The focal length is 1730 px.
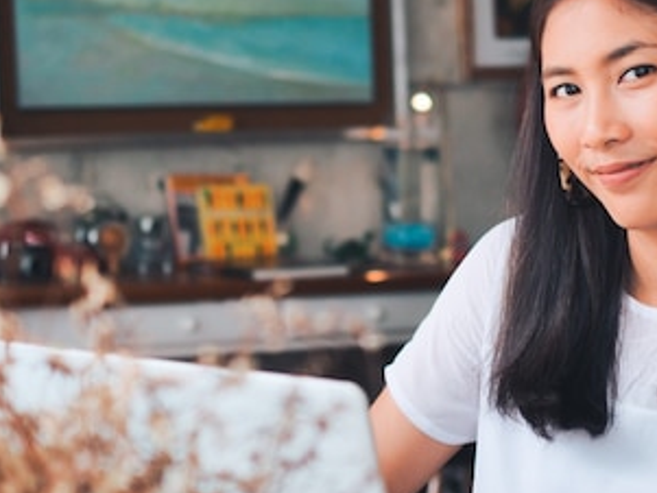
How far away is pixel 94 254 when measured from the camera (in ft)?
15.5

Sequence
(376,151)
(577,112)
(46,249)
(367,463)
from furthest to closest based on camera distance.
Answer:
(376,151), (46,249), (577,112), (367,463)

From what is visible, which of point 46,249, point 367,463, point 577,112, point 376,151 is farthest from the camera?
point 376,151

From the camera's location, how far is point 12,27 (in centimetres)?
487

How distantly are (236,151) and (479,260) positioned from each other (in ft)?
11.0

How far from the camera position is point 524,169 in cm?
194

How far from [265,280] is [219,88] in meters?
0.71

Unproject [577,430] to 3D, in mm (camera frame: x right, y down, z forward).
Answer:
(267, 198, 1844)

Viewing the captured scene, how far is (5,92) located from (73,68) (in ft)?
0.68

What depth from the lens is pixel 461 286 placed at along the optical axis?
202 cm

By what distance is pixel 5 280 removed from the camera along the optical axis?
4510 mm

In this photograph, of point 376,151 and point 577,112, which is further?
point 376,151

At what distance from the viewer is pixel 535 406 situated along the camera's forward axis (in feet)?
6.05

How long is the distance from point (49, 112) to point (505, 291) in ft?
10.4

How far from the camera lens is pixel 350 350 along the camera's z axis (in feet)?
15.2

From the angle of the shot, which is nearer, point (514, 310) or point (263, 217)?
point (514, 310)

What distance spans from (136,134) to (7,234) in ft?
1.90

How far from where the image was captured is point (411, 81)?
219 inches

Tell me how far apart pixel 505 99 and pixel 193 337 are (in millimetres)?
1670

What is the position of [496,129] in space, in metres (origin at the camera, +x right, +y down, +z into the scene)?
(0.56, -0.39, 5.77)

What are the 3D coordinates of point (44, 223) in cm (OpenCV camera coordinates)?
(-78, -6, 480)

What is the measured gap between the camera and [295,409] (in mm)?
1008

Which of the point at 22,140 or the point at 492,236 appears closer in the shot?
the point at 492,236
